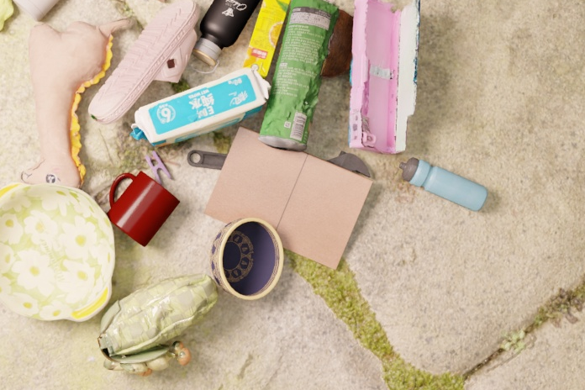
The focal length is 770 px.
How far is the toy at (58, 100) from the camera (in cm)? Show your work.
Edge pixels: (80, 22), (71, 186)
True span ~ 24.3 cm
Span in the image = sqrt((80 - 71)**2 + (186 - 22)**2) = 164 px
Distance = focal length * true span / span in the image = 770 * 24.3 / 164 = 114.1 cm
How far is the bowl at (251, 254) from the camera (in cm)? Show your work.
Edge pixels: (249, 217), (249, 300)
True span ~ 11.8 cm
Span in the image = 300 - 217 = 83 px
Distance = focal length * true span / span in the image = 770 * 11.8 / 83 = 109.5 cm
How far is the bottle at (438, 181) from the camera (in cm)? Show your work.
Edge pixels: (400, 164), (485, 201)
True span ~ 13.7 cm
Span in the image = sqrt((485 - 400)**2 + (201 - 164)**2) = 93 px
Distance = focal length * true span / span in the image = 770 * 13.7 / 93 = 113.4 cm
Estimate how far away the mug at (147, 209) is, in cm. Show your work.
Edge pixels: (111, 184), (163, 223)
True span ~ 9.4 cm
Span in the image = sqrt((163 - 111)**2 + (223 - 184)**2) = 65 px
Distance = focal length * true span / span in the image = 770 * 9.4 / 65 = 111.4 cm
